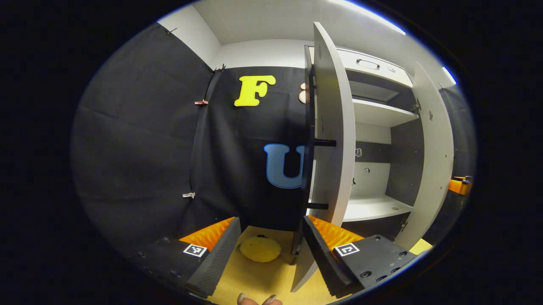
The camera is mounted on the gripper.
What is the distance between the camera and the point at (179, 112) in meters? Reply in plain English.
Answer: 0.607 meters.
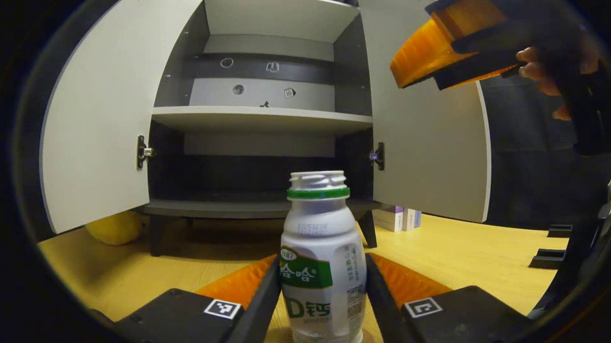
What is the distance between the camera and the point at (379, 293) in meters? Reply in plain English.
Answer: 0.089 meters.
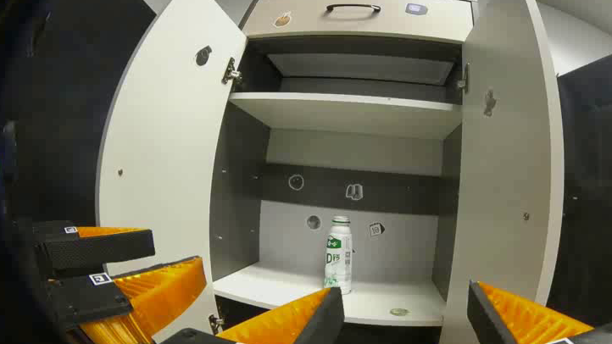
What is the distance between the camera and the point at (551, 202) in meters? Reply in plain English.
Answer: 0.145 meters.
